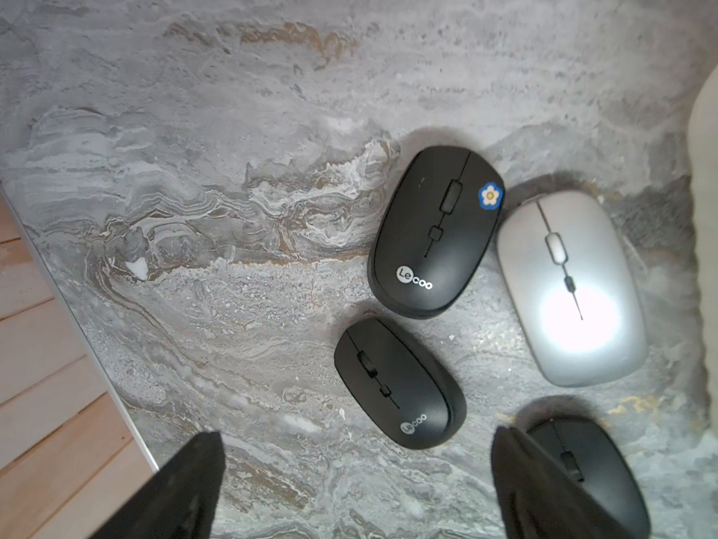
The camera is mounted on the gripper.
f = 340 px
Q1. If a scanner read the photo column by column starting from the left, which would it reach first: the black mouse at (443, 209) or the white mouse at (567, 275)?
A1. the black mouse

Q2. Mirror the photo across its vertical centre line. From the black mouse at (443, 209), which way is the white mouse at (567, 275) now, left or right?
A2. left

